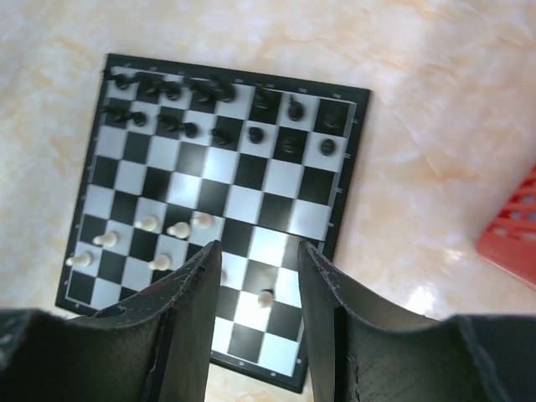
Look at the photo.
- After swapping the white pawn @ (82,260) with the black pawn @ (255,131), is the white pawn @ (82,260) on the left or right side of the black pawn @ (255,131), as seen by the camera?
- Right.
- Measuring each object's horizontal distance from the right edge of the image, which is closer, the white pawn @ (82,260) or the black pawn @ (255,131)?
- The black pawn.
